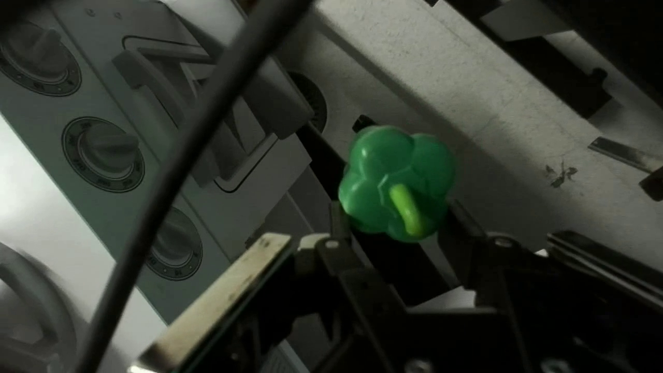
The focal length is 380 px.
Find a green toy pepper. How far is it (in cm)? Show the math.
Pixel: (397, 182)
Edges: (345, 171), (445, 195)
Size in the image = √((445 − 345)² + (195 − 171)²) = 103 px
Physical size ≈ 4.0 cm
Depth = focal length × physical size ÷ size in the image = 380 × 4.0 ÷ 103 = 14.8 cm
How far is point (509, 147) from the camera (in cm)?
100.5
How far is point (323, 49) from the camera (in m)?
1.03
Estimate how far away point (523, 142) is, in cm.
99.3
